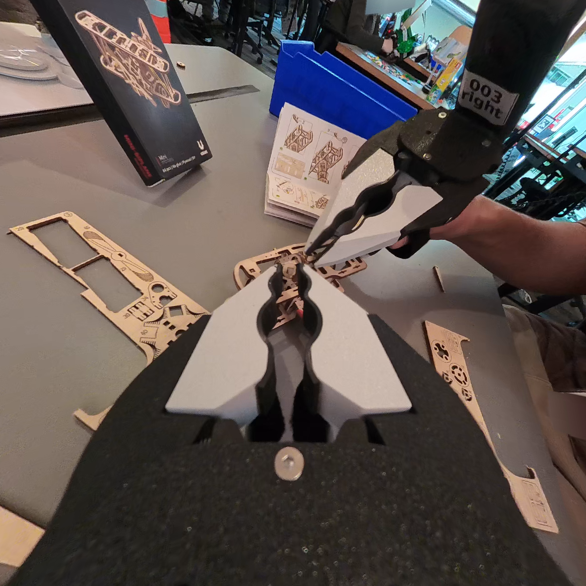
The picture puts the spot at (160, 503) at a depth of 4 cm.
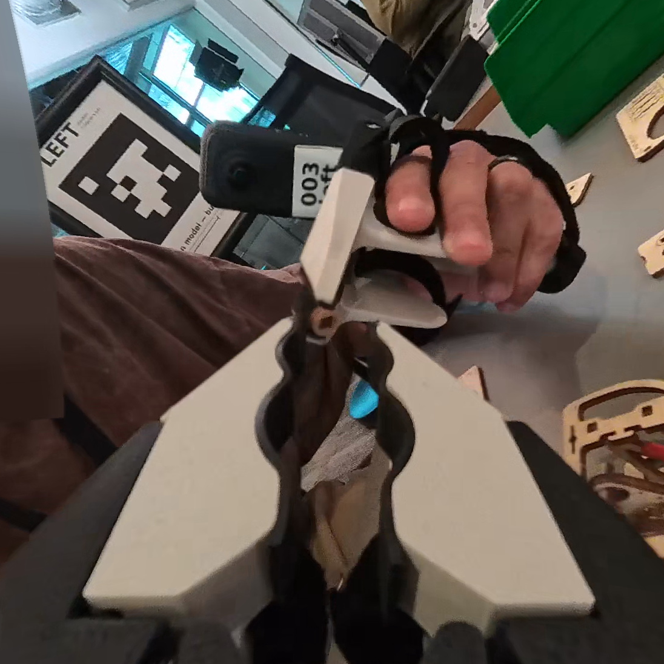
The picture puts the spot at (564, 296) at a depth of 31 cm.
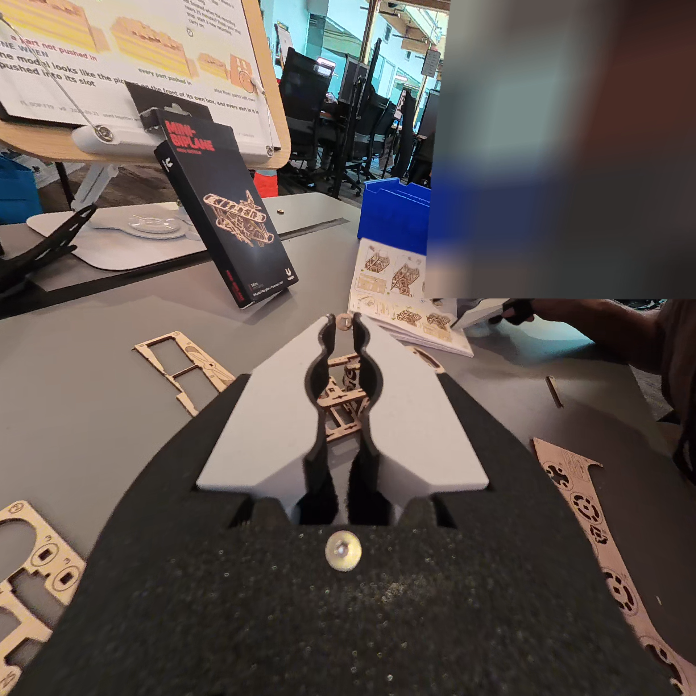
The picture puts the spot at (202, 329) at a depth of 29 cm.
